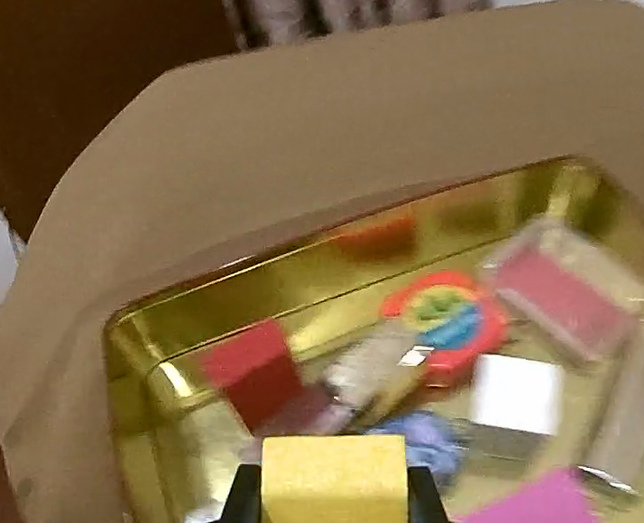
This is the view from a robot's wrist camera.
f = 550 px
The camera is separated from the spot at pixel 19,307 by 14 inches.
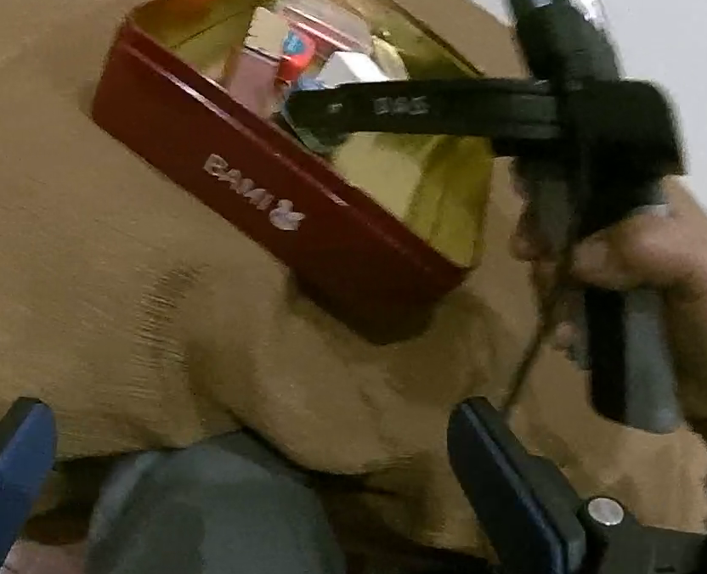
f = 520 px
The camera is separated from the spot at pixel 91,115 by 10 inches.
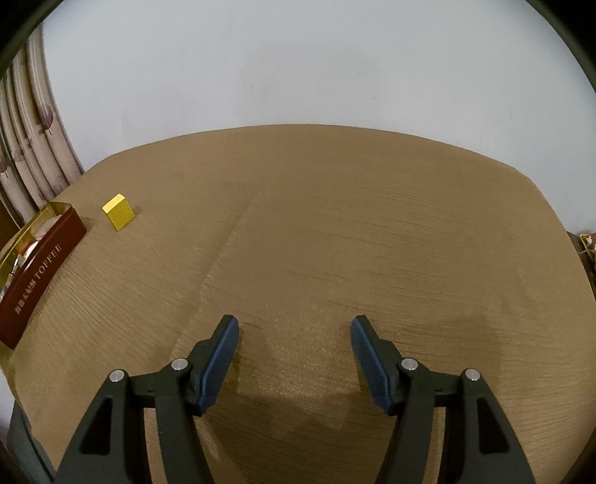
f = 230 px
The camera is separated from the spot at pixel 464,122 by 12 inches.
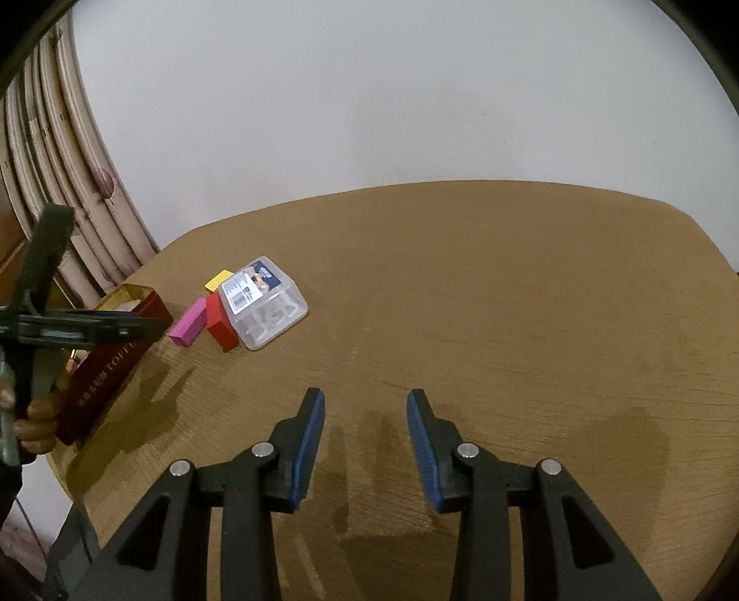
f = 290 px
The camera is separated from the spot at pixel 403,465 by 5 inches.
